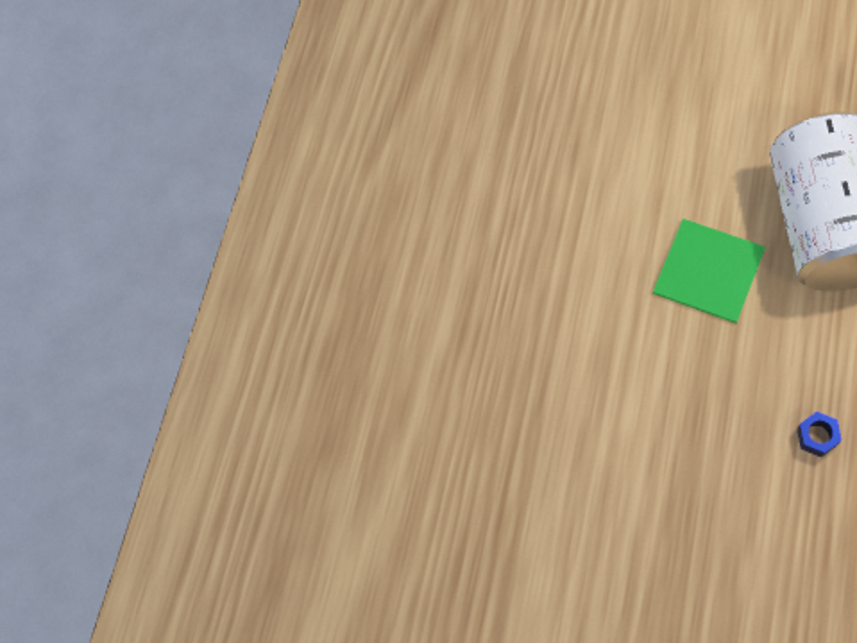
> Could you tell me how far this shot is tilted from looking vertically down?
about 23°
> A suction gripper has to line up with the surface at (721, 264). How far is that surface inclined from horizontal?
about 0°
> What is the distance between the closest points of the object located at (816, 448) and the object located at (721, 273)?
about 8.6 centimeters
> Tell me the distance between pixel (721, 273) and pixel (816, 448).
about 14.7 centimeters
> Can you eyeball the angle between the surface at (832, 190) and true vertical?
about 73°
